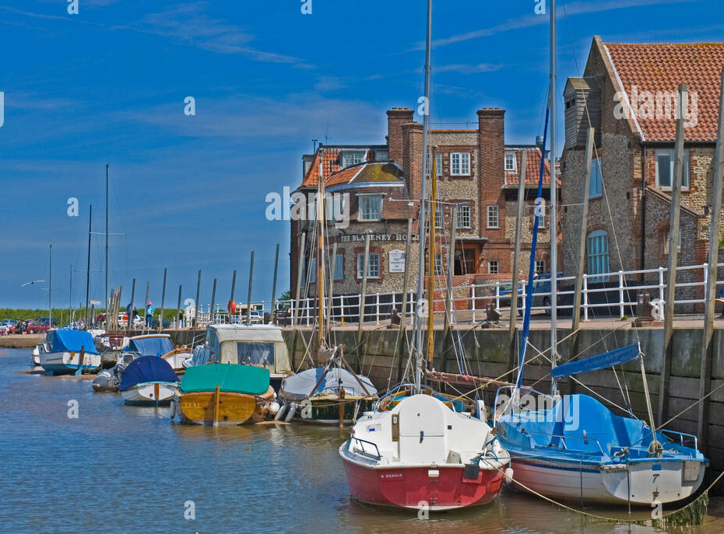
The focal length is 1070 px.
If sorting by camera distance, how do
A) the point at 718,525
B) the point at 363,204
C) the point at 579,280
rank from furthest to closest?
the point at 363,204, the point at 579,280, the point at 718,525

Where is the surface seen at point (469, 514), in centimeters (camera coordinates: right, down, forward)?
(182, 421, 1829)

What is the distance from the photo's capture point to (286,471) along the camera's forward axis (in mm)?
23610

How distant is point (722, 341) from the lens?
17712 mm

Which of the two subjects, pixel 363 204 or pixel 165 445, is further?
pixel 363 204

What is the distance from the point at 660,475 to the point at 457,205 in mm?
48854

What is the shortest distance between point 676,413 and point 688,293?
15.8 meters

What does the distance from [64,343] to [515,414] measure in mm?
44412

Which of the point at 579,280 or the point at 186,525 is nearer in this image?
the point at 186,525

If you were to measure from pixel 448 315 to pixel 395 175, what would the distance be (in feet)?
111

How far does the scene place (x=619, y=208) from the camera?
135ft

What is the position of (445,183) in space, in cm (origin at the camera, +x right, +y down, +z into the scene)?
(508, -507, 6519)

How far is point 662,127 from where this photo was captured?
40.5 m

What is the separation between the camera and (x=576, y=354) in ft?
76.4

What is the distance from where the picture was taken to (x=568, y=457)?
700 inches

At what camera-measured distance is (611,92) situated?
41914mm

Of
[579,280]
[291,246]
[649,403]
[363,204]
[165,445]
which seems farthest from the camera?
[291,246]

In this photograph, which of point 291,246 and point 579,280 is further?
point 291,246

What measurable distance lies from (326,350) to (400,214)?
1047 inches

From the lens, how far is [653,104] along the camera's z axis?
136 ft

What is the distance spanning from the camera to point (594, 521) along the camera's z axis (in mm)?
17175

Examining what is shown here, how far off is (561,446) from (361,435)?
371cm

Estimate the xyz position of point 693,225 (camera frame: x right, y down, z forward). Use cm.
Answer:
(1116, -143, 3660)
